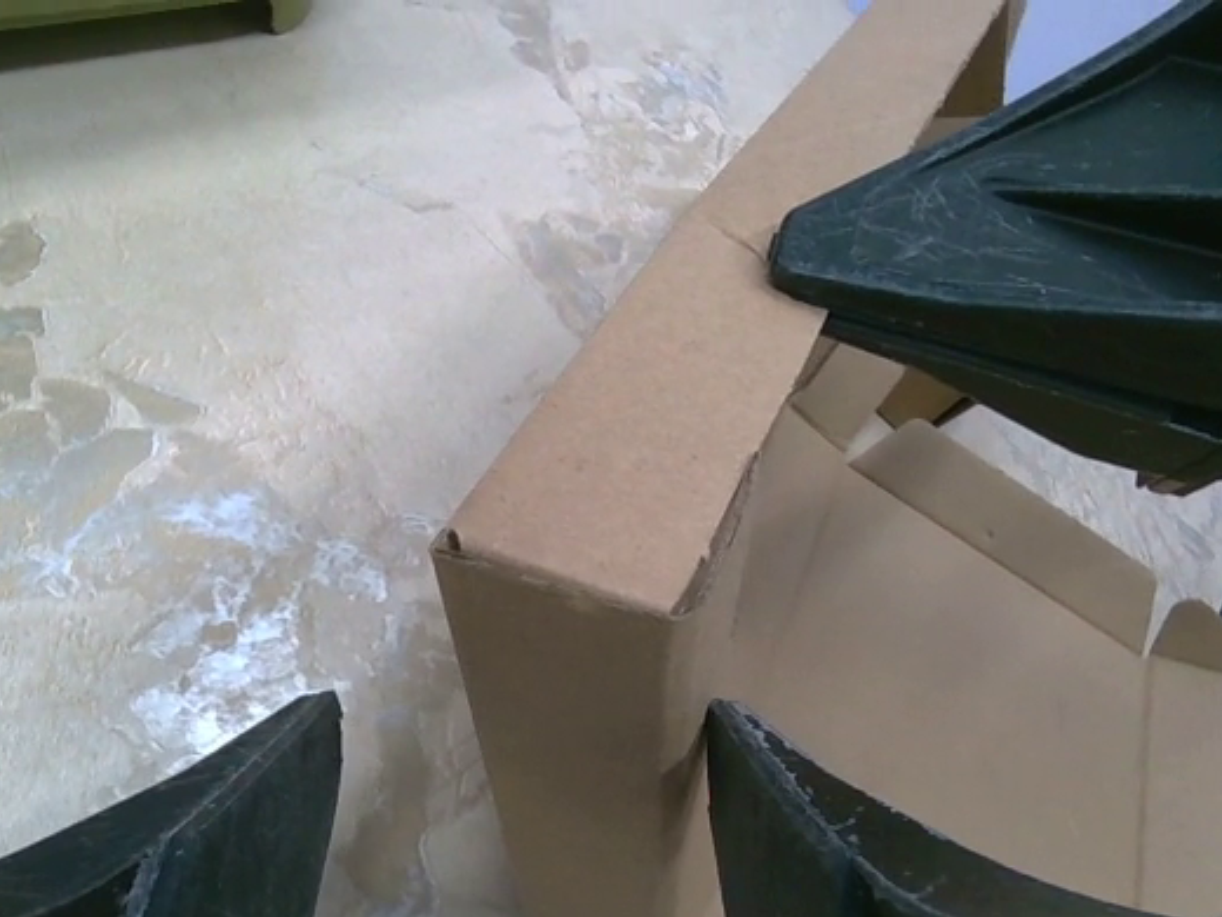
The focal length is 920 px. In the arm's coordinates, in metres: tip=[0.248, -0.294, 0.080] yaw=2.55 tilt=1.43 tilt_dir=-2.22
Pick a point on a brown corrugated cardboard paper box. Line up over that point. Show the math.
Brown corrugated cardboard paper box: pixel (675, 541)
Spot straight below the gripper: (521, 723)
Error right in the image ≈ 0.000 m
Error up in the image ≈ 0.002 m
Image right, in the arm's axes = (cos(yaw), sin(yaw)) = (cos(2.55), sin(2.55)) = (-0.830, 0.558)
Image up, in the arm's axes = (-sin(yaw), cos(yaw)) = (-0.558, -0.830)
Move = error right * image right + error up * image up = 0.000 * (-0.830, 0.558) + 0.002 * (-0.558, -0.830) = (-0.001, -0.002) m
Goal = tip + move = (0.248, -0.294) + (-0.001, -0.002) = (0.247, -0.296) m
Length of the move = sqrt((-0.001)^2 + (-0.002)^2) = 0.002 m
Lined up already (within 0.02 m)? 0.002 < 0.02, so yes
